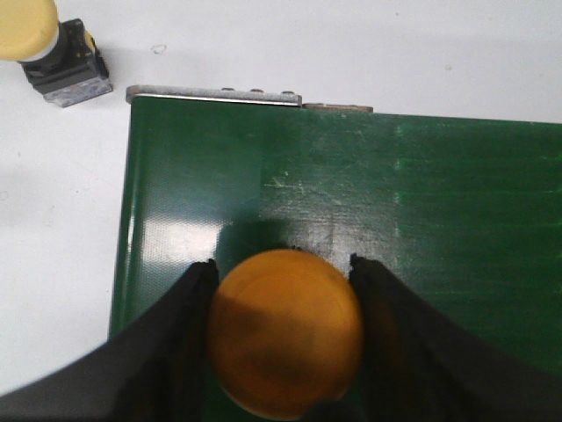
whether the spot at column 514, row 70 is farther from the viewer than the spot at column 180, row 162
yes

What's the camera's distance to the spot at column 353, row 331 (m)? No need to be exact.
0.11 m from the camera.

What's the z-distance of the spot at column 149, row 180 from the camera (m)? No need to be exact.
Somewhere near 0.19 m.

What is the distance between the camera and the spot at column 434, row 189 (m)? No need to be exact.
Maybe 0.19 m.

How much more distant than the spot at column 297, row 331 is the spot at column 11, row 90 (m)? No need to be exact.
Approximately 0.16 m.

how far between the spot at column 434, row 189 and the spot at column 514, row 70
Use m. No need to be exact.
approx 0.14 m

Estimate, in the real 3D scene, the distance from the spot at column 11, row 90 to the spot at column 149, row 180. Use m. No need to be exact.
~0.14 m

